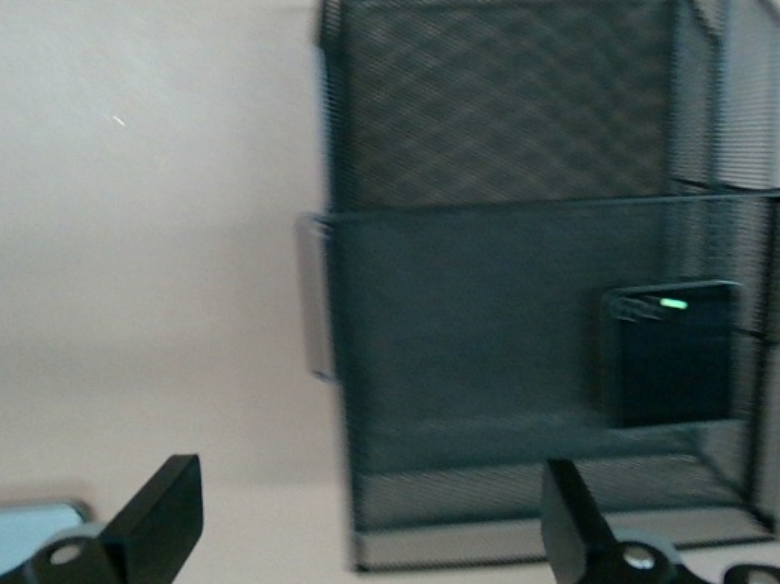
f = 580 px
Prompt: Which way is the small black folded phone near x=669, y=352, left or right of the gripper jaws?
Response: right

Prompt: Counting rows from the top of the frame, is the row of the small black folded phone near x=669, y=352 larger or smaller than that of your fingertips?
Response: smaller

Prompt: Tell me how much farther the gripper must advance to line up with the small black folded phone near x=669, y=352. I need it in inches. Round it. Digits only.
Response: 6

